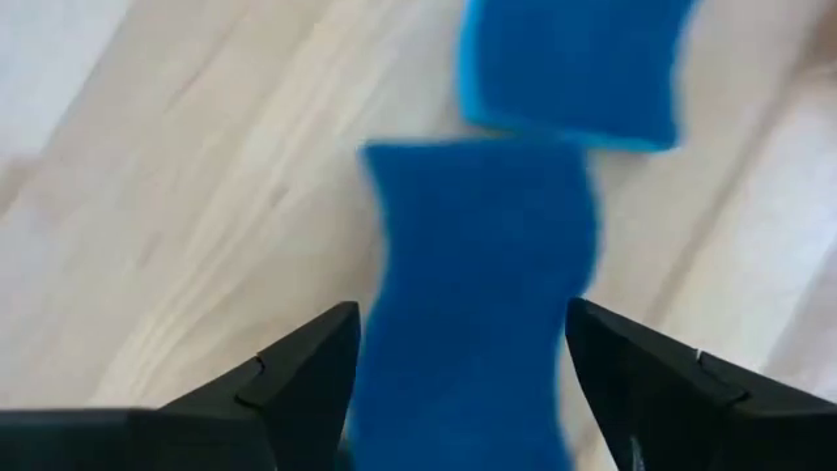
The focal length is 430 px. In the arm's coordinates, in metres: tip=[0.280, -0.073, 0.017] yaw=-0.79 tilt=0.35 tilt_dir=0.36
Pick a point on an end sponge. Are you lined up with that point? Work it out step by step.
End sponge: at (478, 301)
Going straight down, the gripper lands at: (447, 302)
Error right in the picture: about 0.008 m
Error up in the picture: about 0.000 m
Picture right, in the arm's axes = (cos(yaw), sin(yaw)) = (cos(-0.79), sin(-0.79)) = (0.704, -0.710)
Picture up, in the arm's axes = (-sin(yaw), cos(yaw)) = (0.710, 0.704)
Move = error right * picture right + error up * picture up = 0.008 * (0.704, -0.710) + 0.000 * (0.710, 0.704) = (0.006, -0.006) m
Goal = tip + move = (0.280, -0.073) + (0.006, -0.006) = (0.286, -0.079) m
Length of the move = sqrt(0.006^2 + (-0.006)^2) = 0.008 m
Lined up (within 0.02 m)? 0.008 < 0.02, so yes
